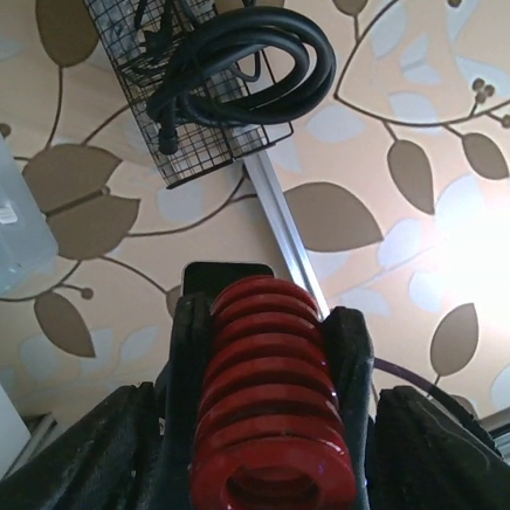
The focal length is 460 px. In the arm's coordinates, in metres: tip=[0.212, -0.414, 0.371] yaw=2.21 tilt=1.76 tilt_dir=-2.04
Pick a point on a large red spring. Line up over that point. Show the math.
Large red spring: at (270, 464)
Spot straight below the gripper: (272, 411)
Gap right in the image: about 0.003 m
Gap up in the image: about -0.020 m
Image right, in the arm's axes = (cos(yaw), sin(yaw)) = (cos(2.21), sin(2.21)) = (-0.597, 0.803)
Image up, in the arm's axes = (-sin(yaw), cos(yaw)) = (-0.803, -0.597)
Move = gap right * image right + gap up * image up = 0.003 * (-0.597, 0.803) + (-0.020) * (-0.803, -0.597) = (0.014, 0.014) m
New position = tip + move = (0.212, -0.414) + (0.014, 0.014) = (0.226, -0.400) m
Length of the move = sqrt(0.014^2 + 0.014^2) = 0.01980 m
Lined up before moving (within 0.02 m)? 0.01980 < 0.02, so yes
